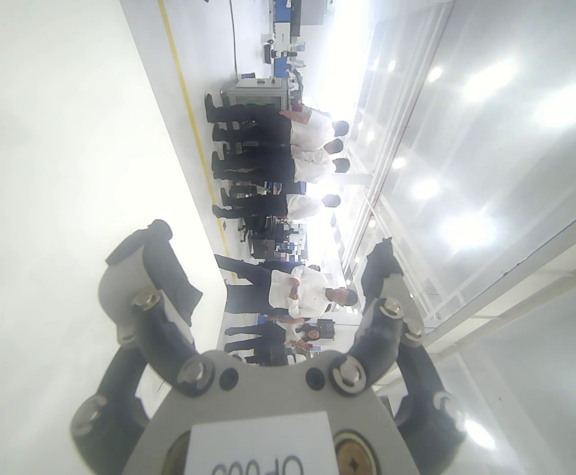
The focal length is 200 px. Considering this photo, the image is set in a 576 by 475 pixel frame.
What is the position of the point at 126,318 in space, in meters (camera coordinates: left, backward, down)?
(0.058, -0.078, 0.032)

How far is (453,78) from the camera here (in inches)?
141.64

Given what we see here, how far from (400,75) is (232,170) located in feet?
16.939

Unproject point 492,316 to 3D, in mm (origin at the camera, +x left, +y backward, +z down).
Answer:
(-3670, -3427, 1375)

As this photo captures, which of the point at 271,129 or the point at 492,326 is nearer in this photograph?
the point at 271,129

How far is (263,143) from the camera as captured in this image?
2425mm

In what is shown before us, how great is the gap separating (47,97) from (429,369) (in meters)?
0.410

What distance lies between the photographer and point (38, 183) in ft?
0.731

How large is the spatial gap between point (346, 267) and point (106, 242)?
7.029m

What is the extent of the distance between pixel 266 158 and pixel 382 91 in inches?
203.82

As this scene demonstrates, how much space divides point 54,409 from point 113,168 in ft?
1.072

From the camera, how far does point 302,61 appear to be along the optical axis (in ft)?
18.102

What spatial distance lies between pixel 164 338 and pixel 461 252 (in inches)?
190.41

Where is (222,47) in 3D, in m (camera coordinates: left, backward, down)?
(0.736, -2.736, -2.566)

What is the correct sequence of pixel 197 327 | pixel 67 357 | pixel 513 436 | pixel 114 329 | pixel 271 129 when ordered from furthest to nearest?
pixel 513 436 > pixel 271 129 > pixel 197 327 > pixel 114 329 > pixel 67 357

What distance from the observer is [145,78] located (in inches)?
15.12

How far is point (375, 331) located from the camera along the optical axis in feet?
0.245

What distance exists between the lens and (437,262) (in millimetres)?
4045

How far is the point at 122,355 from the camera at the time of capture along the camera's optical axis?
0.250 feet

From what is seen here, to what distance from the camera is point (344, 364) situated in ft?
0.205

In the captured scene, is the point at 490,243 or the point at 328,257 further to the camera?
the point at 328,257

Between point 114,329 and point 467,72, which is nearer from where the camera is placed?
point 114,329

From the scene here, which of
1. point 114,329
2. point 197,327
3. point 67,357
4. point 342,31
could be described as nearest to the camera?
point 67,357
